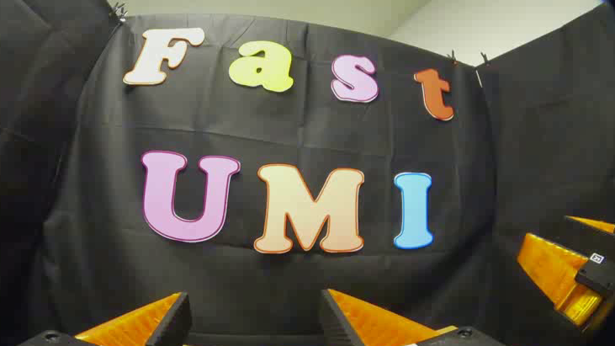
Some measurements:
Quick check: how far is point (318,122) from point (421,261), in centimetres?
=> 65 centimetres
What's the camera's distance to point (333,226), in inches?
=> 31 inches
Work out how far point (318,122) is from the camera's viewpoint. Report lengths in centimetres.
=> 87 centimetres
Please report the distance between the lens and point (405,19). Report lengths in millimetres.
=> 2278 millimetres
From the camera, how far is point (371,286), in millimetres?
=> 782 millimetres
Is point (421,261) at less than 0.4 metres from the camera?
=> no
